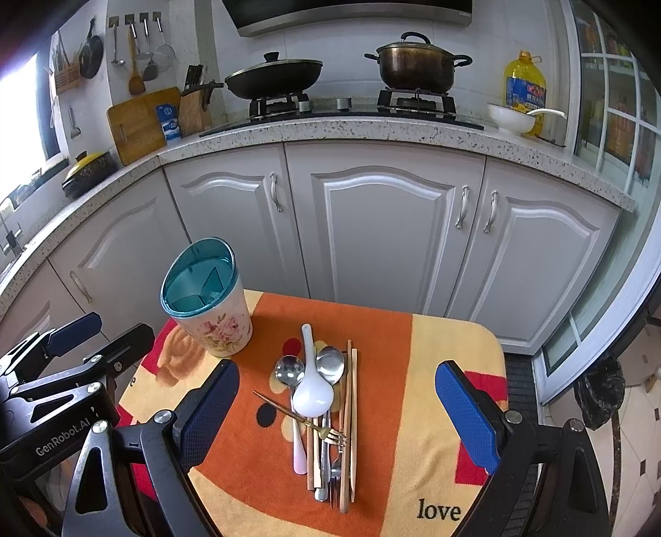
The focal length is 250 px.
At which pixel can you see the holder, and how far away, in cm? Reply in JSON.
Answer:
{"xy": [211, 306], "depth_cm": 28.0}

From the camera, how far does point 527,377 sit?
750 millimetres

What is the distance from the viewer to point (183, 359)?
36.0 cm

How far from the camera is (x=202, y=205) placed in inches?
27.16

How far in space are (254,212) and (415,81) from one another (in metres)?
0.584

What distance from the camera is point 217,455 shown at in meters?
0.252

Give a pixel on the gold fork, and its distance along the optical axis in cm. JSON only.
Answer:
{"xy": [323, 432], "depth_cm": 27.2}

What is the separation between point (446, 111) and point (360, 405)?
0.793 meters

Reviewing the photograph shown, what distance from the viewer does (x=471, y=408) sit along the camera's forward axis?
0.075 m

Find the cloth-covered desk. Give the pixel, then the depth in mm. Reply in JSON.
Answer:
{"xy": [434, 343], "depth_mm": 352}

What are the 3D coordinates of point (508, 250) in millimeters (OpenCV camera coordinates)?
(441, -105, 523)

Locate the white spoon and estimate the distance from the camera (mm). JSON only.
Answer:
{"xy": [312, 388], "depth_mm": 301}

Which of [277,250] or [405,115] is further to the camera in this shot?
[277,250]

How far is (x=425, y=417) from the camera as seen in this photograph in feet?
0.906

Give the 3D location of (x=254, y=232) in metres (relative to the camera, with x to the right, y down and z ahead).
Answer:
(-0.233, -0.179, 0.718)

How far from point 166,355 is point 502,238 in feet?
2.472

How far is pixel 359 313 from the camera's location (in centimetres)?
40.4

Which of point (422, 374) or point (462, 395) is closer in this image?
point (462, 395)

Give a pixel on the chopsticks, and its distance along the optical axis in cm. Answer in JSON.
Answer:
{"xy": [355, 417], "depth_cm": 28.5}

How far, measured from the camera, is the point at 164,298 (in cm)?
29.6

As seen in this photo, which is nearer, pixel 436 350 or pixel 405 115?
pixel 436 350

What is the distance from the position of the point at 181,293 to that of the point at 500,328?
0.885 m
